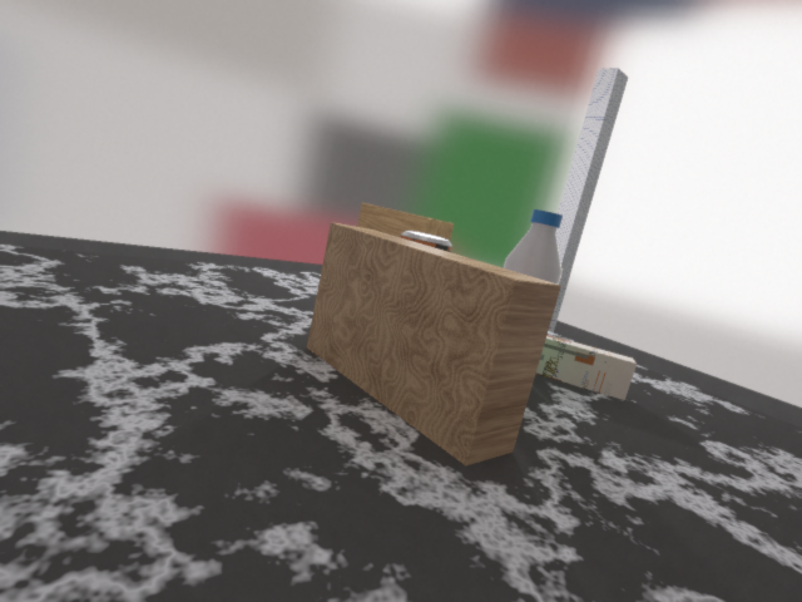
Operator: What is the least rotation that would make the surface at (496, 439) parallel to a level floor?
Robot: Around 90°
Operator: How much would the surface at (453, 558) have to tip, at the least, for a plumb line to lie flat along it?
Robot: Around 90°
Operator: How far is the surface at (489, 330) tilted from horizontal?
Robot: Around 90°
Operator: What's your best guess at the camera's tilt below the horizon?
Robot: Around 11°
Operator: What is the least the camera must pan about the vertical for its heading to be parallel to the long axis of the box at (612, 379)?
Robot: Around 75°
